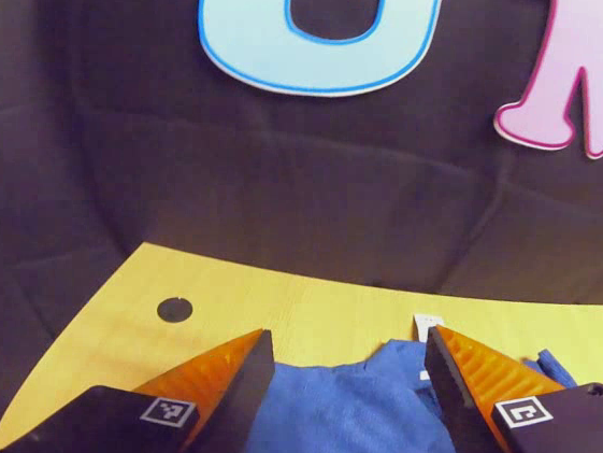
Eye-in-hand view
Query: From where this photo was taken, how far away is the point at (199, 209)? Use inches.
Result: 20.7 inches
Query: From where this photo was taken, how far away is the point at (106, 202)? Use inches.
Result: 22.5 inches
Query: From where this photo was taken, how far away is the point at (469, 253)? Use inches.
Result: 18.6 inches
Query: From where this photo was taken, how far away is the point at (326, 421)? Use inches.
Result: 12.5 inches
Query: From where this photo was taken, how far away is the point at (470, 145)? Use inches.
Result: 14.6 inches
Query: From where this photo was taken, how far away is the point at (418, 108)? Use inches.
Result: 14.1 inches
